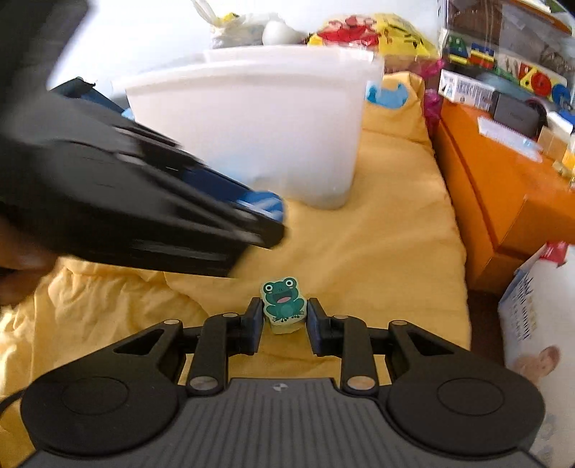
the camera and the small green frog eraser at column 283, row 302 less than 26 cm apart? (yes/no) Yes
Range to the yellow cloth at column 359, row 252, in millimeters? About 202 mm
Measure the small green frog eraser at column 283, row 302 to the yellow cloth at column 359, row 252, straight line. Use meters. About 0.096 m
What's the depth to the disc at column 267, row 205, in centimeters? About 17.6 cm
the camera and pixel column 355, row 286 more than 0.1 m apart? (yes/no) Yes
